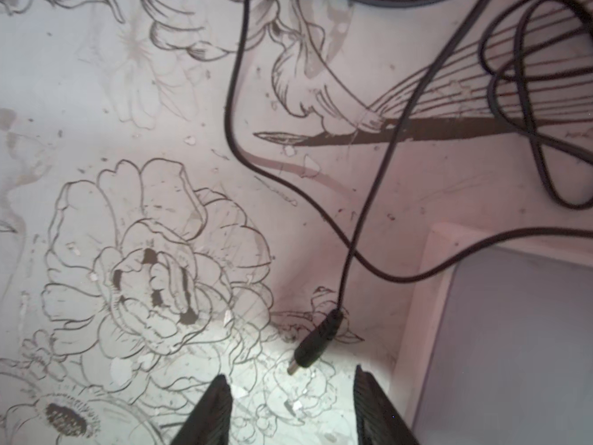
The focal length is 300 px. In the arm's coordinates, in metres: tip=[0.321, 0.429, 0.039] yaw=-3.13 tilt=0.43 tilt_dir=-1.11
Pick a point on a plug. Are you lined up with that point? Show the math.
Plug: at (313, 346)
Where the gripper would land: (298, 357)
Error right in the image ≈ 0.006 m
Error up in the image ≈ 0.005 m
Image right, in the arm's axes = (cos(yaw), sin(yaw)) = (cos(-3.13), sin(-3.13)) = (-1.000, -0.012)
Image up, in the arm's axes = (-sin(yaw), cos(yaw)) = (0.012, -1.000)
Move = error right × image right + error up × image up = 0.006 × (-1.000, -0.012) + 0.005 × (0.012, -1.000) = (-0.006, -0.005) m
New position = tip + move = (0.321, 0.429) + (-0.006, -0.005) = (0.315, 0.424) m
Length of the move = √((-0.006)² + (-0.005)²) = 0.008 m
Lined up (within 0.02 m)? 0.008 < 0.02, so yes
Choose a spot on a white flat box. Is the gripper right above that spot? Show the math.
White flat box: at (565, 353)
Where the gripper would land: (298, 357)
Error right in the image ≈ 0.077 m
Error up in the image ≈ 0.016 m
Image right, in the arm's axes = (cos(yaw), sin(yaw)) = (cos(-3.13), sin(-3.13)) = (-1.000, -0.012)
Image up, in the arm's axes = (-sin(yaw), cos(yaw)) = (0.012, -1.000)
Move = error right × image right + error up × image up = 0.077 × (-1.000, -0.012) + 0.016 × (0.012, -1.000) = (-0.077, -0.017) m
New position = tip + move = (0.321, 0.429) + (-0.077, -0.017) = (0.244, 0.412) m
Length of the move = √((-0.077)² + (-0.017)²) = 0.079 m
Lined up (within 0.02 m)? 0.079 ≥ 0.02, so no
